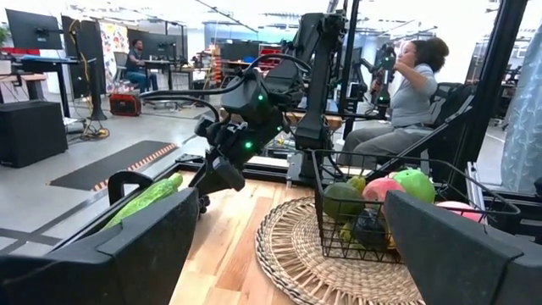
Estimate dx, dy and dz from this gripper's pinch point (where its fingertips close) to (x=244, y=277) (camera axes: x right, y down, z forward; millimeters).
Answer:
(-52, 162, 294)

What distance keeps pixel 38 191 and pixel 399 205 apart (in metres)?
2.88

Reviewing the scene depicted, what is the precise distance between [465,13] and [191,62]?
4737 millimetres

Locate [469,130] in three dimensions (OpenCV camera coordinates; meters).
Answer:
(0.448, -0.054, 0.618)

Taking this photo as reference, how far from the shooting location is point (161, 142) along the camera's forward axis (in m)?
3.55

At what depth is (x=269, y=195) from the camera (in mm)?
649

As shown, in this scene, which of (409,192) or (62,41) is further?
(62,41)

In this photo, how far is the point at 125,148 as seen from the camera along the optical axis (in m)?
3.27

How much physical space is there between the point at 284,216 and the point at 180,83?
5.38m

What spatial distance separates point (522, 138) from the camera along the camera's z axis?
8.026ft

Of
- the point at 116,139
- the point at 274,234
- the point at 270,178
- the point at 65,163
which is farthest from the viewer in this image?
the point at 116,139

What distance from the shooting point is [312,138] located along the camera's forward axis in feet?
1.60

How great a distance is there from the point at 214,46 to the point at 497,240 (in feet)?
18.42

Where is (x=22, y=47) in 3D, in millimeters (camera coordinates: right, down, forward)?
(-2892, -1243, 3137)

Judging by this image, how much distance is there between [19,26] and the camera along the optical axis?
3.09 meters

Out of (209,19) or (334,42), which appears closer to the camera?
(334,42)

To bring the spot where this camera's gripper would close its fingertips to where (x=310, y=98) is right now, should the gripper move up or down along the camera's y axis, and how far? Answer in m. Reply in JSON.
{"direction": "up", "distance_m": 0.117}

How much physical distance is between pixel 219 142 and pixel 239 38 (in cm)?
522.0

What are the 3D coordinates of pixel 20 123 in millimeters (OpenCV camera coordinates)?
(-2361, -294, 2540)

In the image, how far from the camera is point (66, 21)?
361.4cm

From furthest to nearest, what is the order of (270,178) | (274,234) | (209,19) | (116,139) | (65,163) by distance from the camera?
1. (209,19)
2. (116,139)
3. (65,163)
4. (270,178)
5. (274,234)

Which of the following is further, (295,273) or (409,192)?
(409,192)

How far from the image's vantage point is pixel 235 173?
47.5cm

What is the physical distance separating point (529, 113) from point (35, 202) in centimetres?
414.6

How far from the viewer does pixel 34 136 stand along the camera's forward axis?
8.798 feet

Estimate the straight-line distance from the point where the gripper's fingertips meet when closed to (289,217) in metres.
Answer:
0.46

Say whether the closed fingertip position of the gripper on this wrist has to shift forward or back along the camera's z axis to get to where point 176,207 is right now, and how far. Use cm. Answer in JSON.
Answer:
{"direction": "back", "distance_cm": 2.5}
